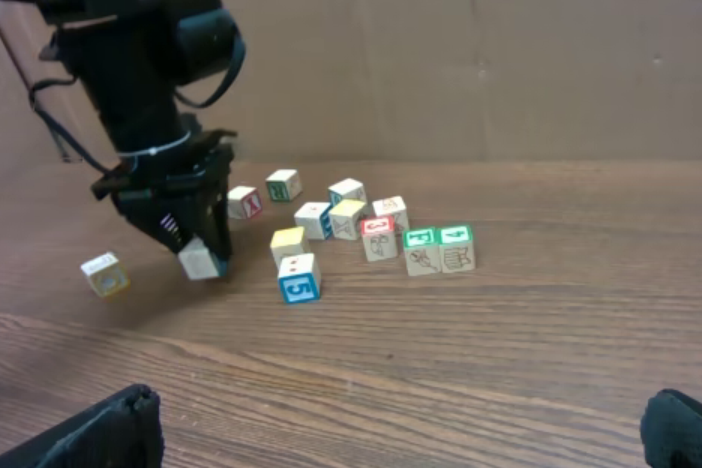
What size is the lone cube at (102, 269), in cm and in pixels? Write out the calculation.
Real span ~ 4.0 cm
Opposite edges: (96, 256), (114, 292)
Apparent span = sqrt((114 - 96)**2 + (292 - 256)**2) = 40 px
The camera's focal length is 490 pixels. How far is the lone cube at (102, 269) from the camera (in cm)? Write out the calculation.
Depth = focal length * real span / apparent span = 490 * 4.0 / 40 = 49.0 cm
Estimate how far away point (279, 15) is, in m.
0.638
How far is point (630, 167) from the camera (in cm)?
56.4
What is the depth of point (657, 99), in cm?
53.8
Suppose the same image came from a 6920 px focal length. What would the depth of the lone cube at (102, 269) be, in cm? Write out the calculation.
Depth = focal length * real span / apparent span = 6920 * 4.0 / 40 = 692.0 cm
